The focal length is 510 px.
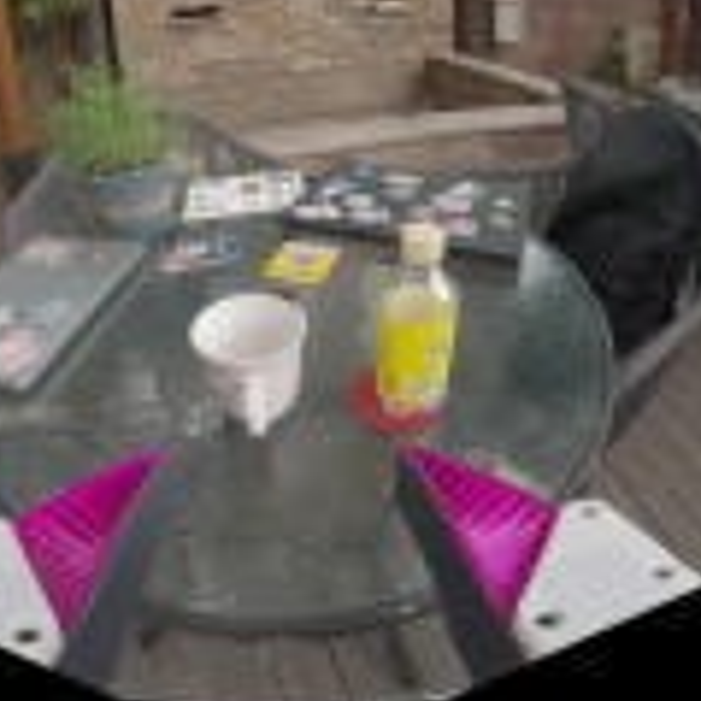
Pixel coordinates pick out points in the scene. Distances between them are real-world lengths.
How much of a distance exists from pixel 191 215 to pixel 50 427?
45.8cm

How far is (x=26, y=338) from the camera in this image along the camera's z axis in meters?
0.48

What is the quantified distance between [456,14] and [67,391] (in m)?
3.88

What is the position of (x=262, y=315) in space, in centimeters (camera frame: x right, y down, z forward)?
(-7.3, -2.8, 42.1)

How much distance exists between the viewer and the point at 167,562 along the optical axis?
0.30 metres

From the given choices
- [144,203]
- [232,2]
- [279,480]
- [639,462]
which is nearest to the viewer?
[279,480]

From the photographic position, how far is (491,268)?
599mm

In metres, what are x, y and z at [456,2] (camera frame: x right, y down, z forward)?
(0.879, -2.505, 3.131)

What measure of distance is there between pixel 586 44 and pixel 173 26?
3.44m

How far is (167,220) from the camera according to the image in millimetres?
781

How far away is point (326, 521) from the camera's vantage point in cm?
33.3

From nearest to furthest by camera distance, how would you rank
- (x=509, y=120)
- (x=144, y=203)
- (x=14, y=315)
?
(x=14, y=315)
(x=144, y=203)
(x=509, y=120)

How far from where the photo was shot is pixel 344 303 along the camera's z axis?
0.55 m

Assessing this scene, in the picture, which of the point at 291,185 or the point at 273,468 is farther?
the point at 291,185

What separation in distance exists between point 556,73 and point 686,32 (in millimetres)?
1606

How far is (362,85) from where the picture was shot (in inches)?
132.50

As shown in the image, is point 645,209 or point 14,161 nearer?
point 645,209

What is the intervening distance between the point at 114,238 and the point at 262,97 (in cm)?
291.4

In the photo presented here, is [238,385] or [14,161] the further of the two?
[14,161]

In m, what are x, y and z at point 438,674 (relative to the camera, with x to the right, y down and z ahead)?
(0.216, 0.728, 0.947)

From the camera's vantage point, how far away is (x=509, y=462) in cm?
36.5

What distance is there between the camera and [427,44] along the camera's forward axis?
3307mm

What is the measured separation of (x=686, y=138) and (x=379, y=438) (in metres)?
0.73
